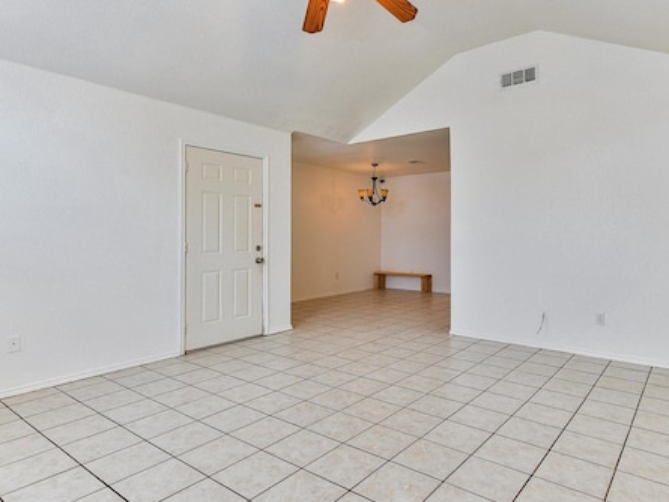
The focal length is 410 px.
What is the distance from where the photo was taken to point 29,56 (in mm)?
3205

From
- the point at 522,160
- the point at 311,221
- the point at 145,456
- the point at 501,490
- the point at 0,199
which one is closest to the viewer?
the point at 501,490

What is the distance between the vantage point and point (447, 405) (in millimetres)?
2773

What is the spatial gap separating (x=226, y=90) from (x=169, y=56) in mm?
653

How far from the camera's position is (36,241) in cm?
338

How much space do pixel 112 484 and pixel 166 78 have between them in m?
3.10

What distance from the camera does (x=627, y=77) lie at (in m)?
3.40

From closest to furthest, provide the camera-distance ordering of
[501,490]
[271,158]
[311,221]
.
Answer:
[501,490] → [271,158] → [311,221]

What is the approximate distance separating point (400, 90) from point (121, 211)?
10.6 feet

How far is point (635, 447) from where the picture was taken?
2.10 m

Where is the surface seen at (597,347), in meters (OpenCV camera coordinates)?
(2.53, 0.93, 3.64)

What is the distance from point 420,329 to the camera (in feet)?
16.3

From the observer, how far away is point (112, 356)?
149 inches

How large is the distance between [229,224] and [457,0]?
3143 mm

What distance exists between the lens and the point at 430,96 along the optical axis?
4.70 metres

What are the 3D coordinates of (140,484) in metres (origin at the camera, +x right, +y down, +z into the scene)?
(-0.91, 1.12, 2.07)

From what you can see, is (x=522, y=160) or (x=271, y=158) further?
(x=271, y=158)

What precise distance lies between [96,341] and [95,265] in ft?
2.15

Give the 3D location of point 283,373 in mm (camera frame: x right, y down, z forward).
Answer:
(-421, 1056, 3573)

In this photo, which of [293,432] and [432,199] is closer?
[293,432]

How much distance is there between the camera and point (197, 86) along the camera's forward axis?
12.7 ft

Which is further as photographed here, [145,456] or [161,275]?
[161,275]

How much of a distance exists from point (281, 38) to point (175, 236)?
6.89ft
